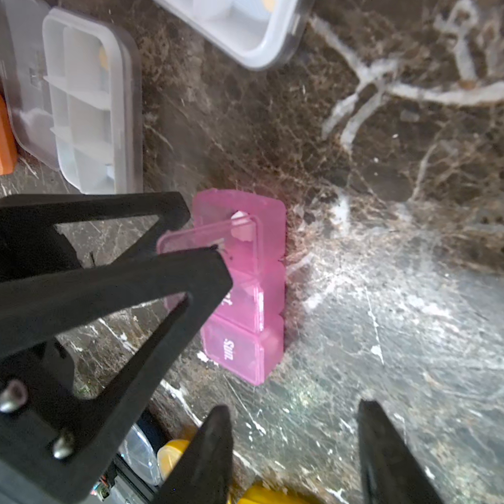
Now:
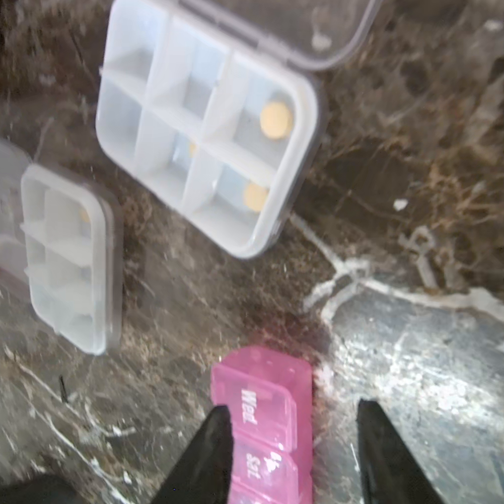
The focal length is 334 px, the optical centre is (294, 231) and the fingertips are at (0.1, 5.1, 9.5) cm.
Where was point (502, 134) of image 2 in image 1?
out of view
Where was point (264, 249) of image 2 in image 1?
[281, 57]
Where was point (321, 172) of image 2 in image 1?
out of view
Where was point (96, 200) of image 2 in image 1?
[113, 35]
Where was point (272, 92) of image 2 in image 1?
out of view
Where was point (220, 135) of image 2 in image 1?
out of view
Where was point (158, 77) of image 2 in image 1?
out of view
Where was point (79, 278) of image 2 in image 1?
[100, 127]
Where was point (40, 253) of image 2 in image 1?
[64, 109]
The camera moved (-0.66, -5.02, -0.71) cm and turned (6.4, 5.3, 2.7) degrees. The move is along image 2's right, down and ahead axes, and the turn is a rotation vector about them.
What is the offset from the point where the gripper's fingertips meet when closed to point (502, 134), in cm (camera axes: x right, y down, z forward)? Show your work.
Same point in image 1: out of view, so can't triangulate
Depth by eye: about 9.5 cm
Right of the camera: about 5.9 cm
Down from the camera: about -2.6 cm
Offset = (right, down, depth) - fingertips = (5.9, -2.6, 9.5) - (0.1, 5.1, 9.5) = (5.8, -7.7, 0.0) cm
Is that point where the fingertips would close? no
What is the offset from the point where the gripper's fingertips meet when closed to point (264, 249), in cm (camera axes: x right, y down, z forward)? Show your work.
Same point in image 1: (281, 57)
Lens distortion: small
Corrected for the turn = (281, 57) rotated by (-6.4, -5.3, -2.7) degrees = (244, 102)
Disparity in y = 102 - 249 = -147 px
Pixels from centre = 102 - 231 = -129 px
Depth = (focal length * move down - pixels from centre * move ahead) / disparity = (334 * (-5.02) - (-129) * (-0.71)) / (-147) = (-1676.68 - 91.59) / (-147) = -1768.27 / (-147) = 12.0 cm
Right of the camera = (x - centre x) * depth / focal length = (264 - 294) * 12.0 / 334 = -1.1 cm
Down from the camera = (y - centre y) * depth / focal length = (249 - 231) * 12.0 / 334 = 0.6 cm
Offset = (right, down, depth) - fingertips = (-1.1, 0.6, 12.0) - (0.1, 5.1, 9.5) = (-1.2, -4.5, 2.5) cm
Is that point where the fingertips would close? no
